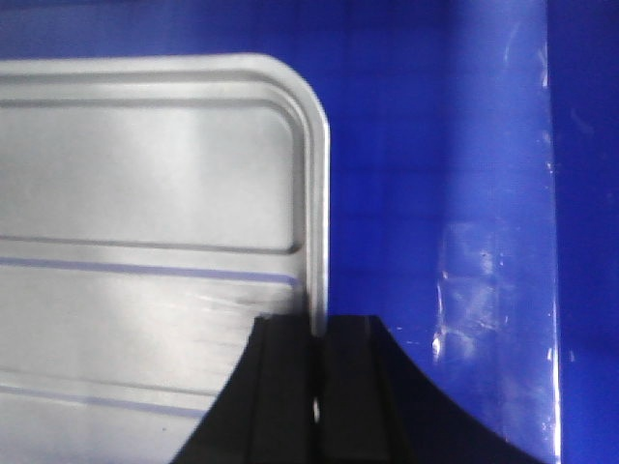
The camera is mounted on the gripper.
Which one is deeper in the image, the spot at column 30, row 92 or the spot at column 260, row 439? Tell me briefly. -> The spot at column 30, row 92 sits farther back.
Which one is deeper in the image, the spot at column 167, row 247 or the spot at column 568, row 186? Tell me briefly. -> The spot at column 568, row 186 sits farther back.
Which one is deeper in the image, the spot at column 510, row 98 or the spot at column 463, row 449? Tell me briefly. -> The spot at column 510, row 98 sits farther back.
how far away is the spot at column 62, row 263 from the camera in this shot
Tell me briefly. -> It's 14.9 cm away.
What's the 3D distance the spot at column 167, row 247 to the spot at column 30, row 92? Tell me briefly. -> I get 5.9 cm.
